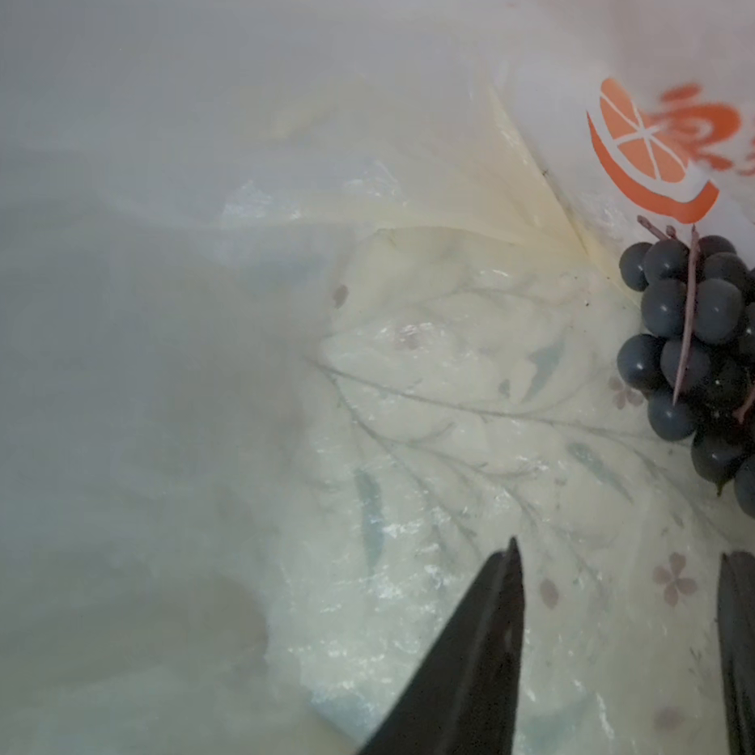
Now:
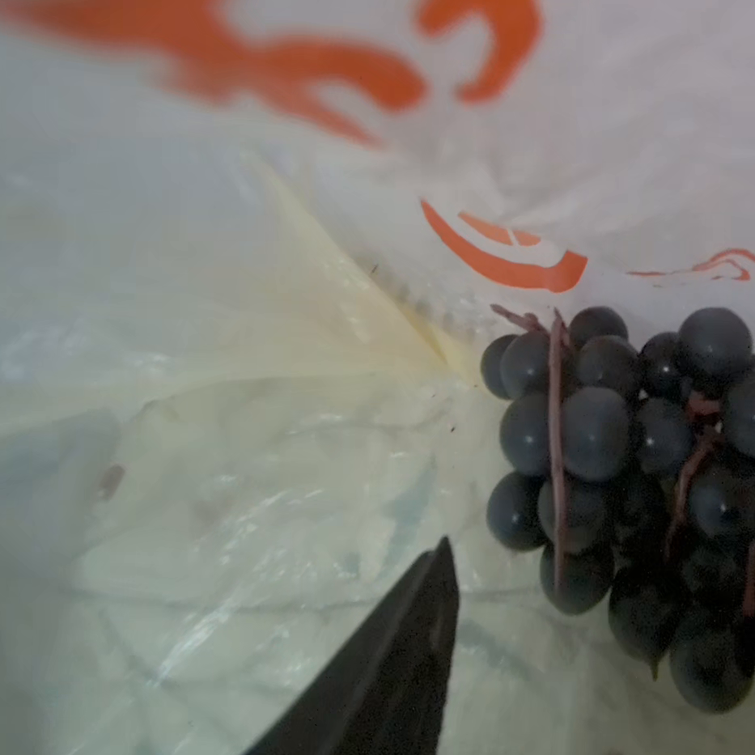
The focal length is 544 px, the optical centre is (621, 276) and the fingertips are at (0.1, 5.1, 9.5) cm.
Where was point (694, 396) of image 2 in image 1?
out of view
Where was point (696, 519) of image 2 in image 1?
out of view
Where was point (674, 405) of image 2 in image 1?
out of view
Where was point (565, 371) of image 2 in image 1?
[697, 266]
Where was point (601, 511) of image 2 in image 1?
[705, 370]
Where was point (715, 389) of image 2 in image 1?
out of view
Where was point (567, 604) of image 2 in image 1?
[665, 432]
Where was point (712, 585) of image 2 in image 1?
out of view
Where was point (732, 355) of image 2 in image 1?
out of view
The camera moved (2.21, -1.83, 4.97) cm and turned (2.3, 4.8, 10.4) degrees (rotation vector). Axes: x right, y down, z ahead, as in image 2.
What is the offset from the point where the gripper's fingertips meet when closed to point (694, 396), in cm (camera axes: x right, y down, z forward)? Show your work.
In image 1: out of view, so can't triangulate
Estimated depth ≈ 13.3 cm
Right of the camera ≈ 1.8 cm
Down from the camera ≈ 2.7 cm
Offset = (right, down, depth) - fingertips = (1.8, 2.7, 13.3) - (0.1, 5.1, 9.5) = (1.7, -2.4, 3.8) cm
Between the fingers? no
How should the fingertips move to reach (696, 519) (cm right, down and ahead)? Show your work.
In image 1: out of view, so can't triangulate
Estimated depth ≈ 11.9 cm
Right of the camera ≈ 1.6 cm
Down from the camera ≈ 4.9 cm
Offset = (right, down, depth) - fingertips = (1.6, 4.9, 11.9) - (0.1, 5.1, 9.5) = (1.5, -0.2, 2.4) cm
Between the fingers? no
